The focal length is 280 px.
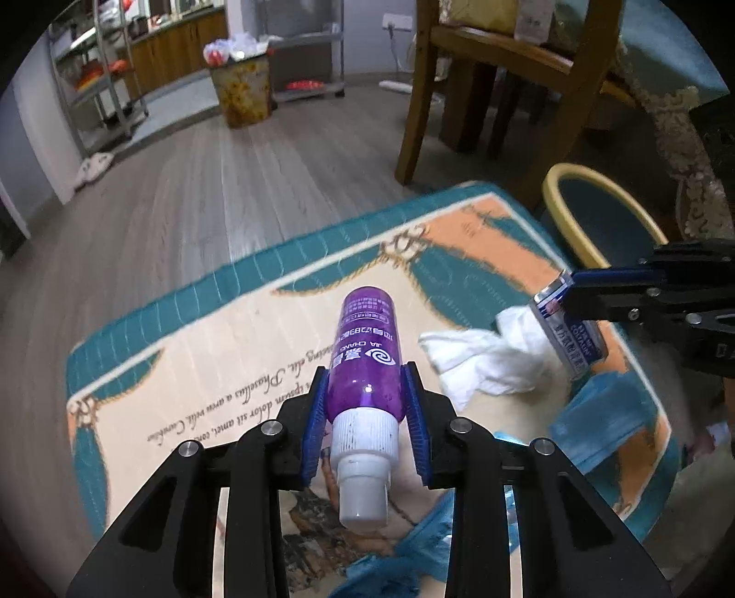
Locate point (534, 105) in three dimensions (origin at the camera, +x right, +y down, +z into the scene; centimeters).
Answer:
(83.2, -100.0, 97.7)

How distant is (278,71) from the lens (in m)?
0.876

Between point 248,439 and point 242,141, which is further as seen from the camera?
point 242,141

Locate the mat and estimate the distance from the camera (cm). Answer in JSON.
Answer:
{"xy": [206, 368], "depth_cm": 16.9}

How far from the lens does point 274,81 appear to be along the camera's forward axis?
90.5cm

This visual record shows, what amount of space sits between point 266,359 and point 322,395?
93 millimetres

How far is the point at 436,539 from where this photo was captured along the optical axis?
0.377 ft

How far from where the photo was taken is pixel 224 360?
17.3 centimetres

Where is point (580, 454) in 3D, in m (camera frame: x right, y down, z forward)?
(0.144, 0.102, 0.131)

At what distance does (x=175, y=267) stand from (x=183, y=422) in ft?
1.593

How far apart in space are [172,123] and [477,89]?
1508mm

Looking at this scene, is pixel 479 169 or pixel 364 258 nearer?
pixel 364 258

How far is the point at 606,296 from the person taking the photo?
9.6 centimetres

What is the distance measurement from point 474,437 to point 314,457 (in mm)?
48

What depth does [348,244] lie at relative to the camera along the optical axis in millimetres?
226

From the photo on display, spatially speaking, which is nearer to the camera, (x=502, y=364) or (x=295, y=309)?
(x=502, y=364)

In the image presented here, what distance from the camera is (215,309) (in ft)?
0.626

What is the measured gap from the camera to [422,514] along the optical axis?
0.130 metres
